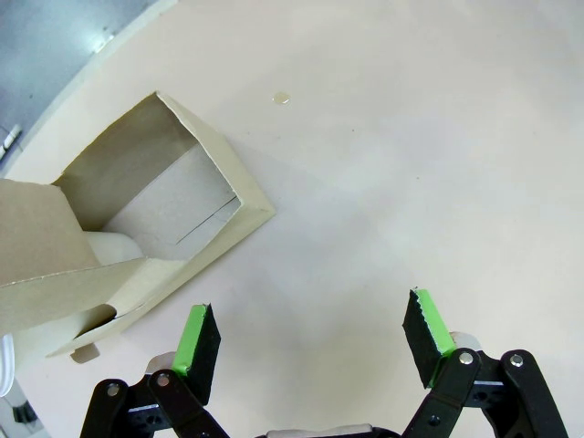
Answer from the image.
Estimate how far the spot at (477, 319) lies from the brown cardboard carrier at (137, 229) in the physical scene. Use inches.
Looks like 11.3 inches.

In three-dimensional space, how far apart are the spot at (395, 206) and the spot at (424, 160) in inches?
approx 1.7 inches

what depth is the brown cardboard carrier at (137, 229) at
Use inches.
Somewhere near 10.4 inches.

